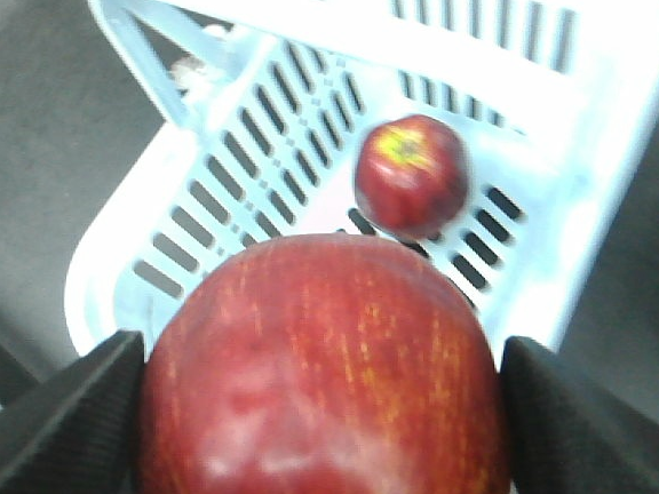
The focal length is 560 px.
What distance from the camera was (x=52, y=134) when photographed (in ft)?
1.67

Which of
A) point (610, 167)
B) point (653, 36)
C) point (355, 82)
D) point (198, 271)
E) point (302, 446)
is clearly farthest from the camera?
point (355, 82)

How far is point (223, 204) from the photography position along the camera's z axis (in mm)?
317

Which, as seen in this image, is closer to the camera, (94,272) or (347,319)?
(347,319)

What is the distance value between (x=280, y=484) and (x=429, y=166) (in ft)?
0.86

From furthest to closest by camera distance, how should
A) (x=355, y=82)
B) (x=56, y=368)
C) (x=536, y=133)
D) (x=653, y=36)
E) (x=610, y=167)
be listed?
1. (x=56, y=368)
2. (x=355, y=82)
3. (x=653, y=36)
4. (x=610, y=167)
5. (x=536, y=133)

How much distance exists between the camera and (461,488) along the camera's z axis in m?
0.09

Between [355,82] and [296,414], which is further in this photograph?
[355,82]

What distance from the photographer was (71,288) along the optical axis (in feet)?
0.82

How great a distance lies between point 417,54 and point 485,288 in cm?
22.0

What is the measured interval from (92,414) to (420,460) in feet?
0.17

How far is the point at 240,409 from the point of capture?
87mm

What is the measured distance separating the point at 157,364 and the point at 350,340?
3.8cm

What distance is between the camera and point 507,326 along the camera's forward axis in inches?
8.75

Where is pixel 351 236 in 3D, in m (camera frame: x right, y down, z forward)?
(0.005, -0.002, 0.119)

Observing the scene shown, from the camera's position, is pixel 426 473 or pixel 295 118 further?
pixel 295 118

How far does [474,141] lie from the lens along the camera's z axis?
0.40 metres

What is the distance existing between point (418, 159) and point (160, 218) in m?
0.15

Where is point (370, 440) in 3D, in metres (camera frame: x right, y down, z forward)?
(0.006, 0.029, 0.085)

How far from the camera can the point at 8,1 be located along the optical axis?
61.1 centimetres

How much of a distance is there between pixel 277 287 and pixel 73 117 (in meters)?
0.48

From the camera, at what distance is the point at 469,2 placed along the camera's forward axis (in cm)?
30.1

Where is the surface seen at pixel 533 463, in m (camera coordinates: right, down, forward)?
(0.037, 0.039, 0.104)
